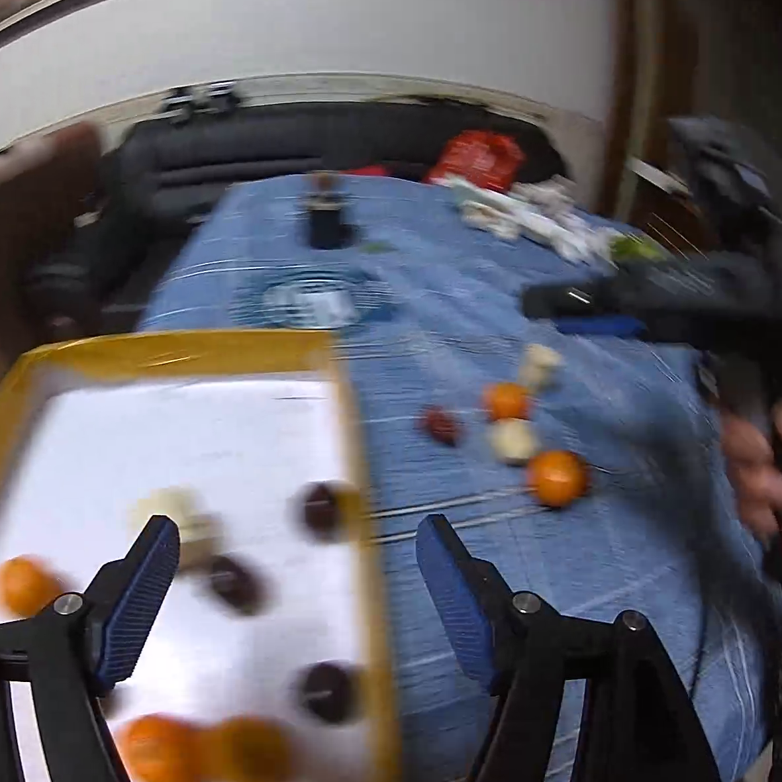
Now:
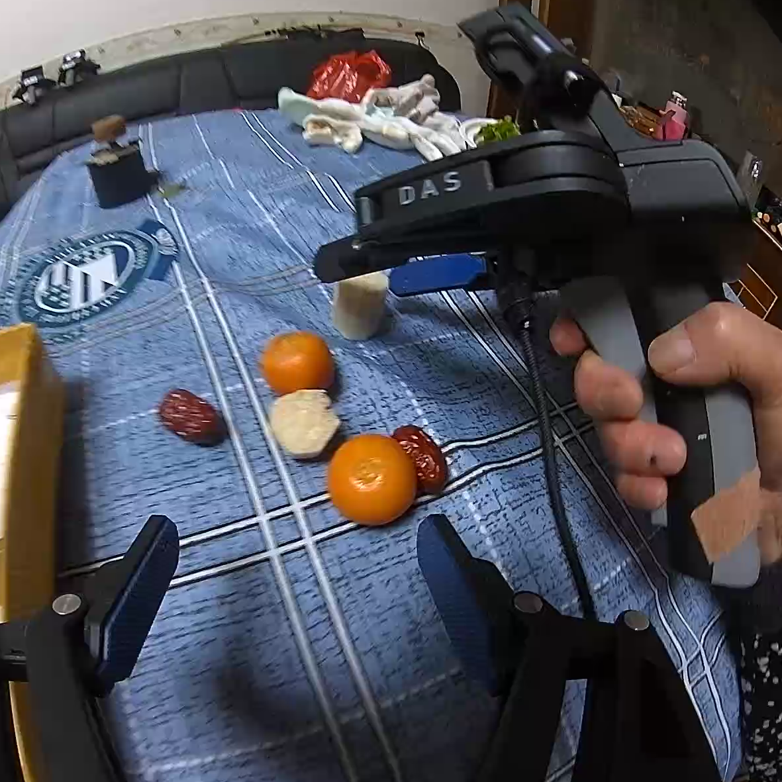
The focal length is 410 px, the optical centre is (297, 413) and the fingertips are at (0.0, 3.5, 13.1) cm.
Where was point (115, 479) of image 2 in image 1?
[381, 458]
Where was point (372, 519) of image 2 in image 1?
[559, 504]
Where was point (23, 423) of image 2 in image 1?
[343, 403]
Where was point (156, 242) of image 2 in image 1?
[378, 292]
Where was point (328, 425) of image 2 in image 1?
[532, 442]
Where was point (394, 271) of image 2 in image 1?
[560, 351]
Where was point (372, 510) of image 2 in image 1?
[561, 497]
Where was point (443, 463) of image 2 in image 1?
[595, 476]
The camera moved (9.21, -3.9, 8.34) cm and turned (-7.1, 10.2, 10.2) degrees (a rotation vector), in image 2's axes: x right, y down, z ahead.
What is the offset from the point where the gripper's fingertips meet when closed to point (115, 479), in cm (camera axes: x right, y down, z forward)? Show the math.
Match in image 1: (381, 458)
Lens distortion: too large to triangulate
Depth by eye ≈ 17.3 cm
Right of the camera ≈ -8.3 cm
Down from the camera ≈ 3.0 cm
From the fingertips = (right, down, depth) - fingertips = (-8.3, 3.0, 17.3) - (0.0, 3.5, 13.1) = (-8.3, -0.5, 4.2) cm
Between the fingers? no
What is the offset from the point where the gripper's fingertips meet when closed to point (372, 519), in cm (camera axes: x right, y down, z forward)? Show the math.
Match in image 1: (559, 504)
Lens distortion: large, but it has little effect on this depth
With the camera's turn undone = (559, 504) rotated by (7.1, -10.2, -10.2) degrees = (470, 410)
Parallax in y = 410 - 519 = -109 px
Pixels from centre = 410 - 413 = -3 px
Depth = (focal length · move down - pixels from centre · move ahead) / parallax = (410 · (-3.9) - (-3) · 8.34) / (-109) = (-1599 - (-25.02)) / (-109) = -1573.98 / (-109) = 14.4 cm
Right of the camera ≈ 2.8 cm
Down from the camera ≈ 3.9 cm
From the fingertips = (right, down, depth) - fingertips = (2.8, 3.9, 14.4) - (0.0, 3.5, 13.1) = (2.8, 0.4, 1.3) cm
Between the fingers? maybe
